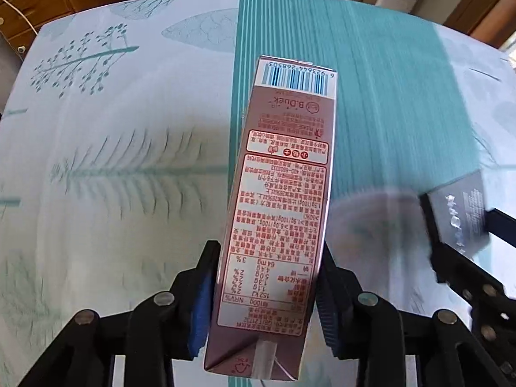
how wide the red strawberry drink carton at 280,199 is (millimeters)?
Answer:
Approx. 35 millimeters
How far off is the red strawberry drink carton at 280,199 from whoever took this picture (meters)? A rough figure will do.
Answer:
Approx. 0.10 meters
